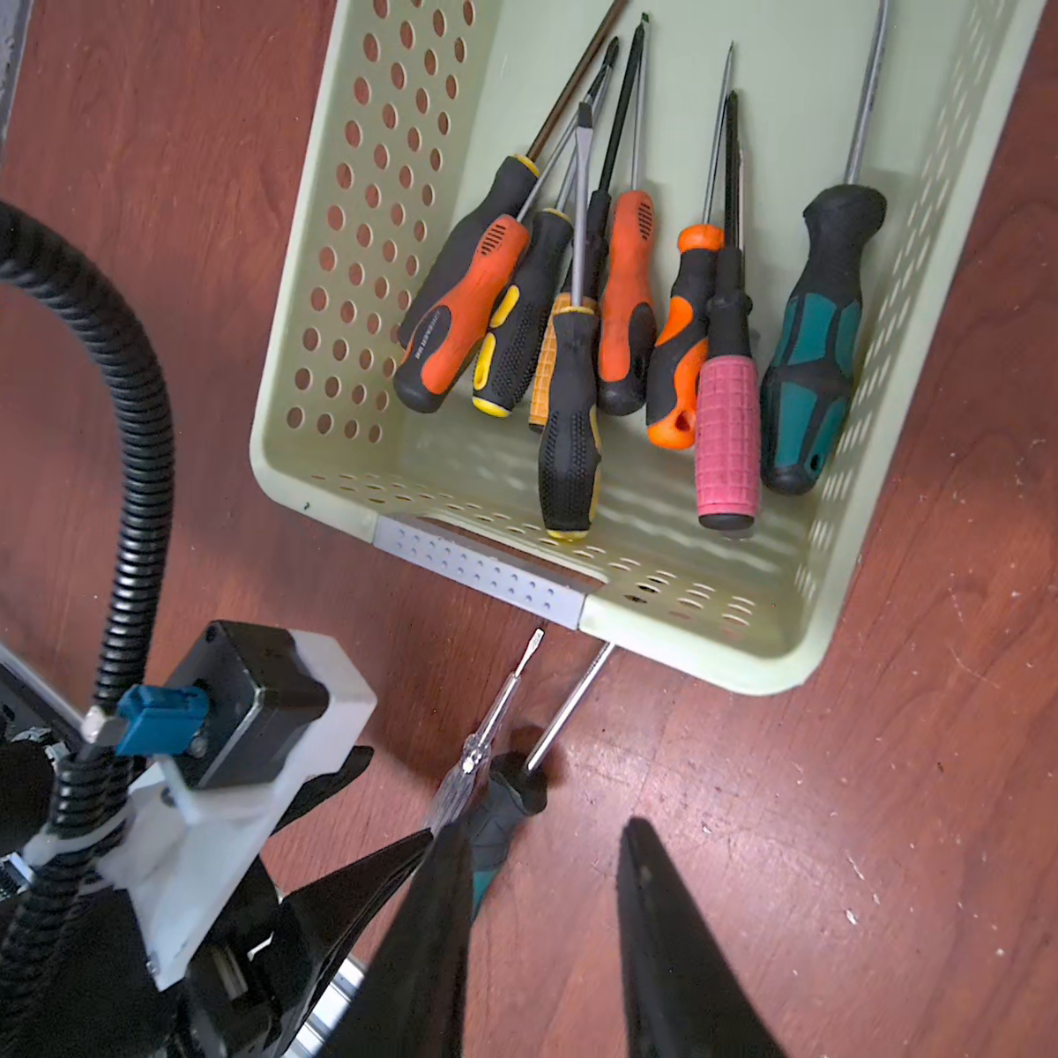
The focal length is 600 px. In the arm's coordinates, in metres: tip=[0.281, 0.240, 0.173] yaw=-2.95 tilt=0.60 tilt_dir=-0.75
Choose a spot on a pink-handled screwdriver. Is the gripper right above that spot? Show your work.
Pink-handled screwdriver: pixel (728, 391)
Where the gripper would land: (691, 646)
Offset right in the image ≈ 0.019 m
Offset up in the image ≈ 0.092 m
Image right, in the arm's axes = (cos(yaw), sin(yaw)) = (cos(-2.95), sin(-2.95)) = (-0.982, -0.190)
Image up, in the arm's axes = (-sin(yaw), cos(yaw)) = (0.190, -0.982)
Move = offset right × image right + offset up × image up = 0.019 × (-0.982, -0.190) + 0.092 × (0.190, -0.982) = (-0.001, -0.094) m
Goal = tip + move = (0.281, 0.240) + (-0.001, -0.094) = (0.280, 0.146) m
Length of the move = √((-0.001)² + (-0.094)²) = 0.094 m
Lined up (within 0.02 m)? 0.094 ≥ 0.02, so no
